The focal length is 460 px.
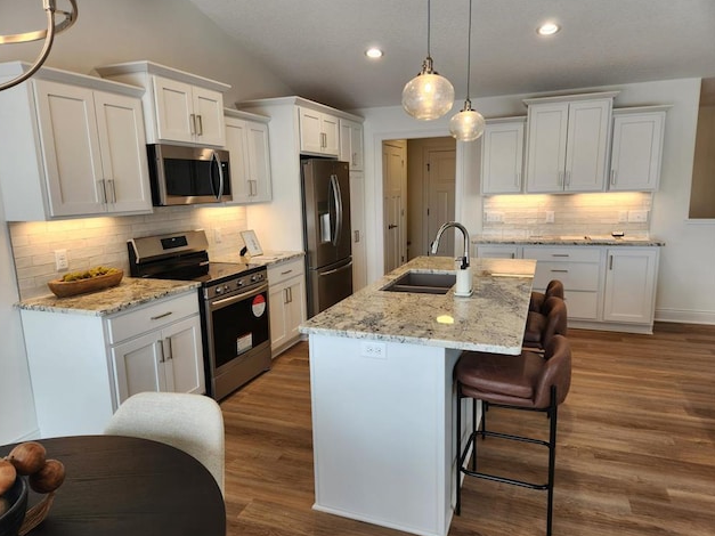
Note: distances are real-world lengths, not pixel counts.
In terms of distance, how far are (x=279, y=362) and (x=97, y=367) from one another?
5.85 feet

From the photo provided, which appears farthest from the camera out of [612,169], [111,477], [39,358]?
[612,169]

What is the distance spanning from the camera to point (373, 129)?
18.8 feet

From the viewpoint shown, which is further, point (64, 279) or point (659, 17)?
point (659, 17)

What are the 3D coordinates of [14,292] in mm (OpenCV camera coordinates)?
(-1901, 136, 2551)

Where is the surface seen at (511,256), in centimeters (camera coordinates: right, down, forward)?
(159, -12, 479)

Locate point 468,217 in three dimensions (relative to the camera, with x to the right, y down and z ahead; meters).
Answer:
(1.29, -0.59, 5.42)

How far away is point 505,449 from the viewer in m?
2.63

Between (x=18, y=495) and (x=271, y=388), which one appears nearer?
(x=18, y=495)

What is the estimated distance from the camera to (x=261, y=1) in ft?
11.9

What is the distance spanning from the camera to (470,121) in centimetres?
303

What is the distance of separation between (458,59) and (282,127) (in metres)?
1.77

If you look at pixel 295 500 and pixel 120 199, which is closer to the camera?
pixel 295 500

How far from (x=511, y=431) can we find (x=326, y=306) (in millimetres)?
2340

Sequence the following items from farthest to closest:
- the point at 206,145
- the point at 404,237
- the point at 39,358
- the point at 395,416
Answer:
the point at 404,237
the point at 206,145
the point at 39,358
the point at 395,416

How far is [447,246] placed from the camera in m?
7.00

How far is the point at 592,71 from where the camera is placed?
4388mm

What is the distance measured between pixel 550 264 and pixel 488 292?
246cm

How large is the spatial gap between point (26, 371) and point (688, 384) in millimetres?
4395

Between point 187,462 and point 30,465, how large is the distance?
1.22ft

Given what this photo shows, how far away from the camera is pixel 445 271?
10.3 ft

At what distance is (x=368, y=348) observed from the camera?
193 cm

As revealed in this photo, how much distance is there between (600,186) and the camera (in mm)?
4523
